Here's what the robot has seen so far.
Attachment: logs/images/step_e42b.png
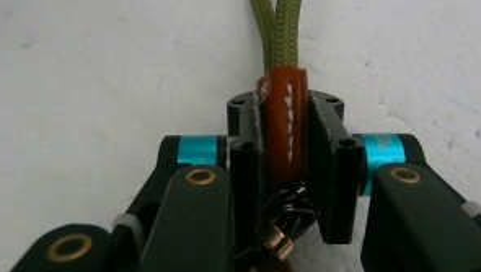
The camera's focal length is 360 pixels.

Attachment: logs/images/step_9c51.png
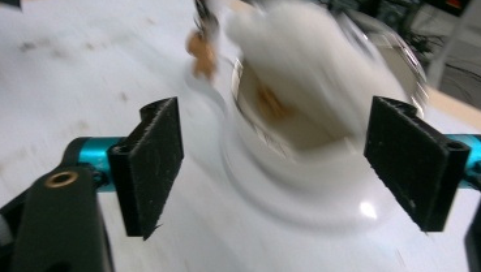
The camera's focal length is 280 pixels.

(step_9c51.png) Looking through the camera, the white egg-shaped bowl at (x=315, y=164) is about 0.169 m away.
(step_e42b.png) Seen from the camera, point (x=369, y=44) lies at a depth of 0.123 m.
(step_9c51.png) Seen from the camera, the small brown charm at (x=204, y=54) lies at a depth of 0.301 m.
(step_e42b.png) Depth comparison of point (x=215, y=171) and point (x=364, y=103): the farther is point (x=364, y=103).
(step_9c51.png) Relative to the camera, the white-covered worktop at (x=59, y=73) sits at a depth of 0.332 m.
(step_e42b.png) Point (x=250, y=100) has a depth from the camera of 0.095 m.
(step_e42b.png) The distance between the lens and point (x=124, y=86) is 0.123 m.
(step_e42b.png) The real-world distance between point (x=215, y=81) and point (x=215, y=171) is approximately 0.055 m.
